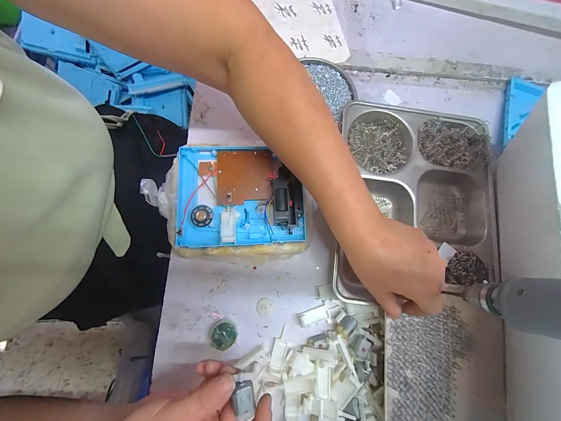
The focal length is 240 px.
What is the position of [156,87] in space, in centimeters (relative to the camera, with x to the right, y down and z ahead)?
(-35.8, -35.5, 69.4)

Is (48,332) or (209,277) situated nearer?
(209,277)

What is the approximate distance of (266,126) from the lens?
23.9 centimetres

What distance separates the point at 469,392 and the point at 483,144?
32.7cm

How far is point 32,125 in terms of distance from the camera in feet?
0.616

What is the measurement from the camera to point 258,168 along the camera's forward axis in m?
0.327

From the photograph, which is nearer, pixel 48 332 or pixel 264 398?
pixel 264 398

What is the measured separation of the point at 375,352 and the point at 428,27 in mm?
544

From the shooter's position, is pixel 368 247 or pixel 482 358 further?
pixel 482 358

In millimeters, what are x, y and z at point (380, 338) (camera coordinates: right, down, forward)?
(129, 165, 310)

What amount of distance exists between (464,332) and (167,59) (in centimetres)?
43.3

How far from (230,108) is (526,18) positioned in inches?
21.65

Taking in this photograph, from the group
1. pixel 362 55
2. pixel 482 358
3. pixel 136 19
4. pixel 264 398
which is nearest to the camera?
pixel 136 19

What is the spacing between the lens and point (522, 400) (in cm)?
28.6

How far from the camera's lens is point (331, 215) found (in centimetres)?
23.7

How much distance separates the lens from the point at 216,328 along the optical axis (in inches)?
11.93

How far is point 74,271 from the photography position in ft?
0.811

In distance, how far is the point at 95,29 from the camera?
0.173 m

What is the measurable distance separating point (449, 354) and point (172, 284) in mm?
354

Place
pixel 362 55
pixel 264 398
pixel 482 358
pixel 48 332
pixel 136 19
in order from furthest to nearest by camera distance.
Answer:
pixel 48 332 → pixel 362 55 → pixel 482 358 → pixel 264 398 → pixel 136 19

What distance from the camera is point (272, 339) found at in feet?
1.043

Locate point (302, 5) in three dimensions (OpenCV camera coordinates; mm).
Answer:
(39, -364, 426)

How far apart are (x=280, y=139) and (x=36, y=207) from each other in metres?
0.215
